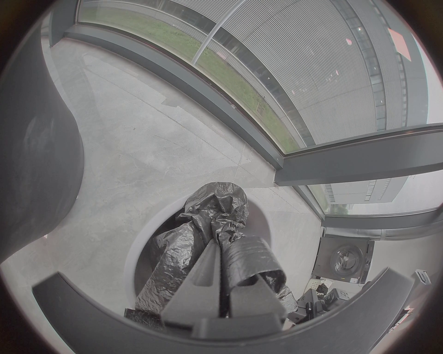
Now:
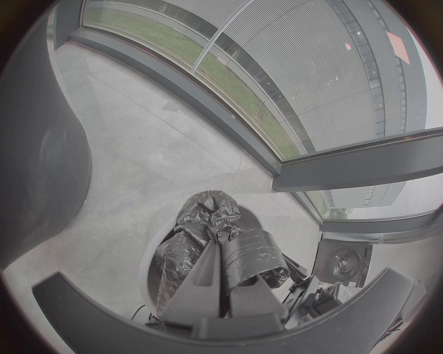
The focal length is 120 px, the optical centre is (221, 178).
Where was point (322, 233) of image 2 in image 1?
[323, 228]
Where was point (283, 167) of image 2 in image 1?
[285, 160]
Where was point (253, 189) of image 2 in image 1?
[255, 182]
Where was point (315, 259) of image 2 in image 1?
[316, 255]
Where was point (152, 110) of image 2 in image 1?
[148, 100]
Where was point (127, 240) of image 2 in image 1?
[121, 238]
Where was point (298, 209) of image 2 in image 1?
[301, 204]
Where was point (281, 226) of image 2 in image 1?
[283, 221]
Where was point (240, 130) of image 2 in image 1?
[240, 120]
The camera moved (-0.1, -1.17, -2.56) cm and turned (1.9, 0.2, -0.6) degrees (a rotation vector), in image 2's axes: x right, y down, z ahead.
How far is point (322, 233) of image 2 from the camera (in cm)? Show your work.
Match in image 1: (323, 228)
Lens distortion: too large to triangulate
Depth by eye ≈ 144.4 cm
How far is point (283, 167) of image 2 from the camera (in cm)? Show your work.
Match in image 1: (285, 160)
Lens distortion: too large to triangulate
Depth by eye ≈ 63.5 cm
